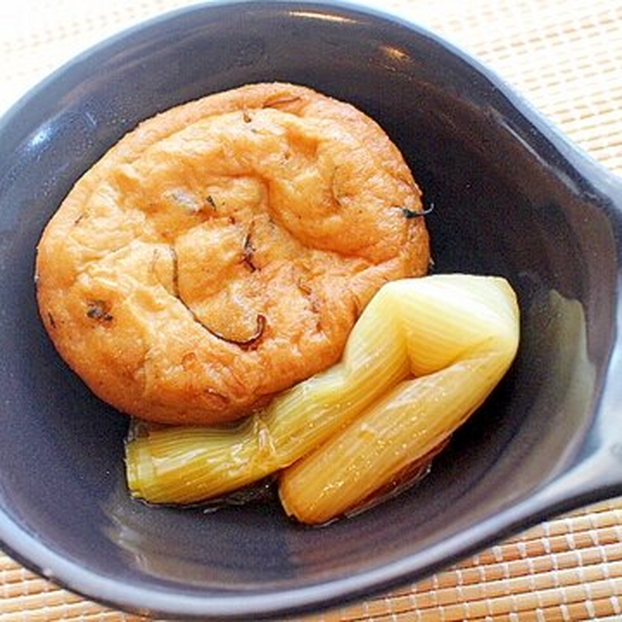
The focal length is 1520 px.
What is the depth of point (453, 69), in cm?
30.3
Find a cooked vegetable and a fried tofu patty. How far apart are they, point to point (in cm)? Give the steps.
Cooked vegetable: at (351, 406), depth ≈ 28.5 cm
Fried tofu patty: at (227, 253), depth ≈ 30.0 cm
Offset across the image ≈ 3.8 cm
Depth offset = 30.0 - 28.5 = 1.5 cm
Total distance = √(offset across the image² + depth offset²) = √(3.8² + 1.5²) = 4.1 cm
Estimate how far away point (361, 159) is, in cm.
30.2
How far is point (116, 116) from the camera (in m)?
0.33
